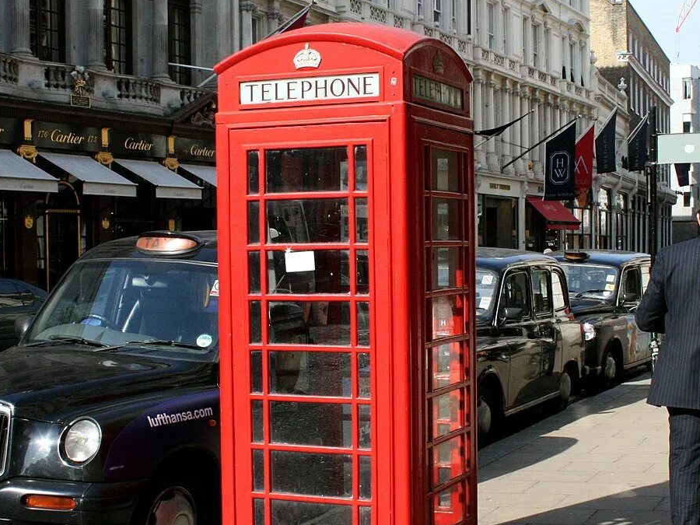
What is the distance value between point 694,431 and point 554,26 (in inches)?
2225

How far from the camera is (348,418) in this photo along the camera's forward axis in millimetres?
5113

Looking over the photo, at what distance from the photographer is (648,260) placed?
1740 centimetres

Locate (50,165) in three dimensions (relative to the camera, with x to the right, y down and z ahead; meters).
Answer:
(-6.88, -2.23, 27.19)

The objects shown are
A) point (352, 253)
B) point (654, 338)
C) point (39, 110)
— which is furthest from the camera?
point (39, 110)

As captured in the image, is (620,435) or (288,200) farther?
(620,435)

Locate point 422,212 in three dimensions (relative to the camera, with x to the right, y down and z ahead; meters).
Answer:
(0.32, -0.22, 5.12)

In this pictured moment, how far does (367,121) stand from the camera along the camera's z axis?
5.02 meters

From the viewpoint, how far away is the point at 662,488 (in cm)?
812

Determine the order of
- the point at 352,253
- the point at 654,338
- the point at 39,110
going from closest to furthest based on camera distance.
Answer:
1. the point at 352,253
2. the point at 654,338
3. the point at 39,110

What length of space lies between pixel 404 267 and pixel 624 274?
11990 mm

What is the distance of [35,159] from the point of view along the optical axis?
26756 mm

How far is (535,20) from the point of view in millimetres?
57415

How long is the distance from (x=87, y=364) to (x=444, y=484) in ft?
7.91

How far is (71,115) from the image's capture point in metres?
27.7

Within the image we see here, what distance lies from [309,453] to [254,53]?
5.87 feet

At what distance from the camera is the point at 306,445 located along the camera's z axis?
516cm

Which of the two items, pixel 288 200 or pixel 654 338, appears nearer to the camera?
pixel 288 200

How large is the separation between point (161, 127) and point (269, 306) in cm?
2612

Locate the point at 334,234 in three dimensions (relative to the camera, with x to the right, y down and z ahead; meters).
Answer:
(-0.07, -0.12, 5.09)

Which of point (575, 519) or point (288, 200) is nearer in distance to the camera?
point (288, 200)

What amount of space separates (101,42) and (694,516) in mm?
25855

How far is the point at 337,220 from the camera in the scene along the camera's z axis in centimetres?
508
